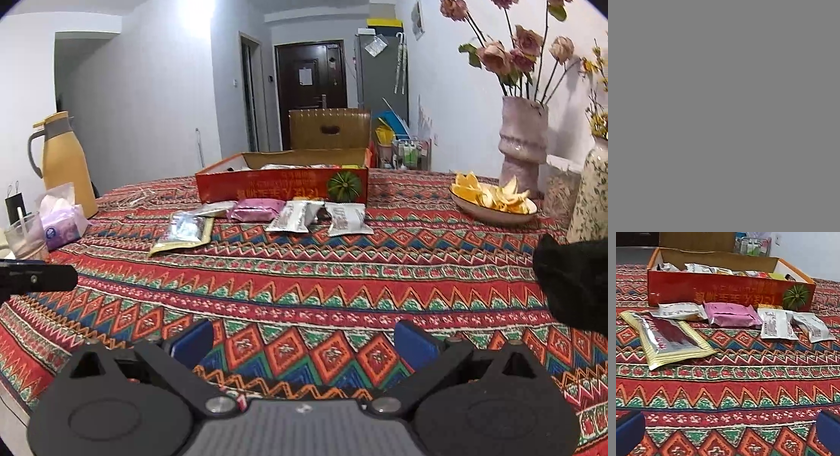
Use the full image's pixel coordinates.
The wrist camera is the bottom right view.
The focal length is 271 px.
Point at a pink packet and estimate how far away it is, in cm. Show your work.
Location: (732, 315)
Endpoints: (706, 314), (759, 316)
Apparent size = √((759 − 706)² + (316 − 314)²) = 53 px
Physical size ≈ 9.1 cm
Depth = focal length × physical size / apparent size = 271 × 9.1 / 53 = 46.5 cm
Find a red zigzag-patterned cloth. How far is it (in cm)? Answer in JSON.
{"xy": [734, 384], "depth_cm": 31.8}
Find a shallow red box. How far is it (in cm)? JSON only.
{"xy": [730, 292], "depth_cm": 49.0}
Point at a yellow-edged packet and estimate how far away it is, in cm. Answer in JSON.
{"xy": [670, 339], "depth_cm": 36.6}
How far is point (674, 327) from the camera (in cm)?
40.1
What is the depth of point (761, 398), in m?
0.30
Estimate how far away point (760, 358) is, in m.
0.38
